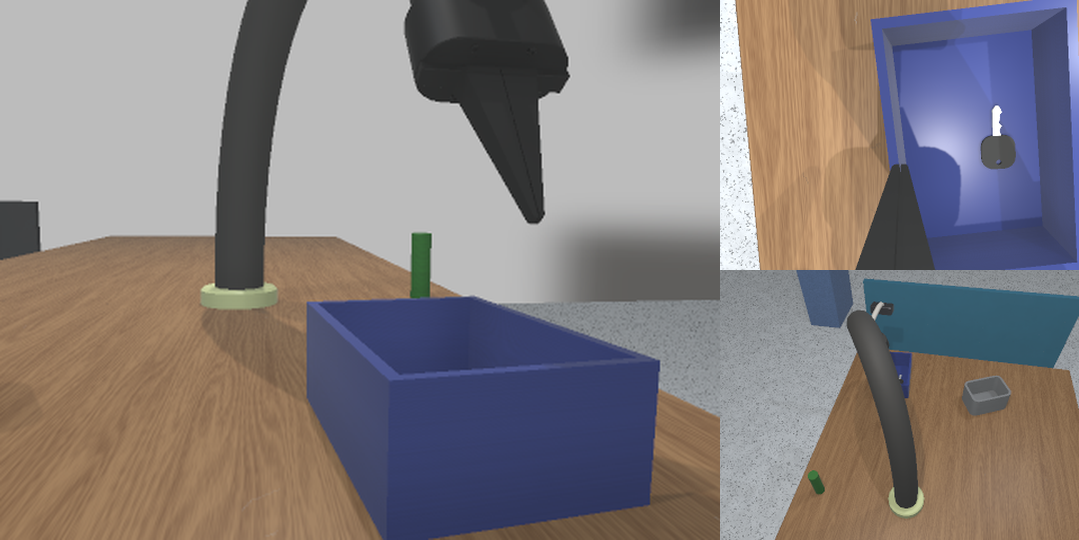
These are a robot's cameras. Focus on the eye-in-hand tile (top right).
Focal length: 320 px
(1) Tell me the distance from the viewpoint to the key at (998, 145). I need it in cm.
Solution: 23.5 cm
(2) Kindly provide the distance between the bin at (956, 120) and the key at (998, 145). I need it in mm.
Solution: 37 mm
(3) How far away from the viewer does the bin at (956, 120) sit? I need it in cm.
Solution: 23.9 cm
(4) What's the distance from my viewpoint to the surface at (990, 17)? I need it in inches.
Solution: 7.0 in
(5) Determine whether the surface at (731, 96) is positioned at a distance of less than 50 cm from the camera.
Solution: no
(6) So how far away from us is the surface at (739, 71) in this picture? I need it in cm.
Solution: 106.2 cm
